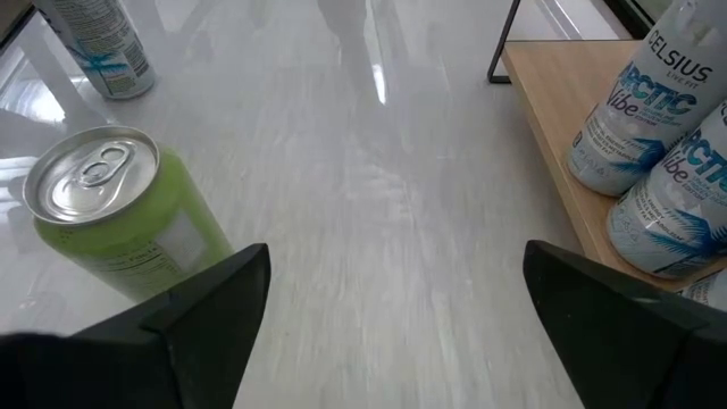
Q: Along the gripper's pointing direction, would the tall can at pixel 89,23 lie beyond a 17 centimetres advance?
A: Yes
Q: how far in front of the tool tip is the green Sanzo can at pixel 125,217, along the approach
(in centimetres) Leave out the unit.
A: 4.8
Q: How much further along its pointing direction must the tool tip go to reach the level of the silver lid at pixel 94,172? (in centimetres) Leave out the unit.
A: 6.0
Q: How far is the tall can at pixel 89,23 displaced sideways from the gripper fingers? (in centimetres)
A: left: 23.4
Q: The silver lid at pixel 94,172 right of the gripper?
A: No
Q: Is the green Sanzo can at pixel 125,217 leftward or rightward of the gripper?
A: left
